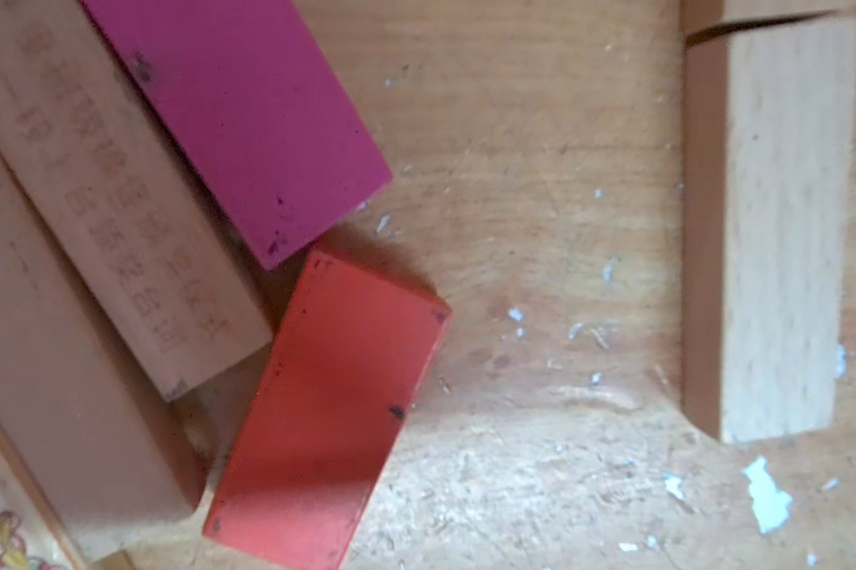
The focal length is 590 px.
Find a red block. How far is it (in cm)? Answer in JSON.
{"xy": [327, 413], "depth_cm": 11.5}
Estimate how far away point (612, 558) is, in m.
0.144
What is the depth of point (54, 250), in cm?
10.6
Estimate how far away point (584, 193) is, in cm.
12.2
